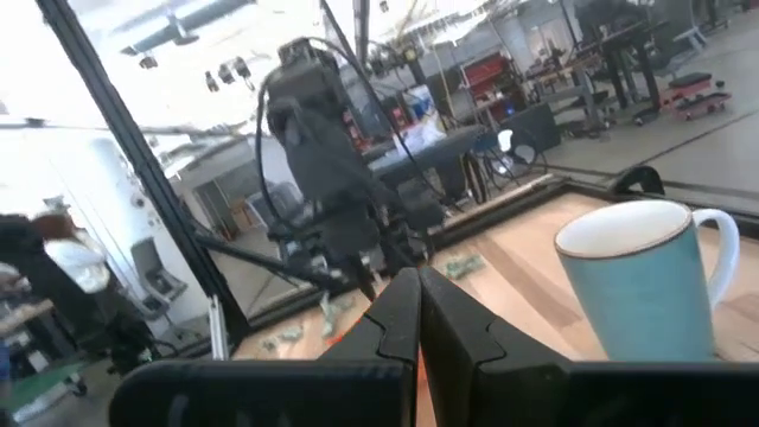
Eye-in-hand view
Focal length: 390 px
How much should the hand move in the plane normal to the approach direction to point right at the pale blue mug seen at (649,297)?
right: 174 millimeters, down: 90 millimeters

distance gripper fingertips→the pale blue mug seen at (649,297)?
237 millimeters

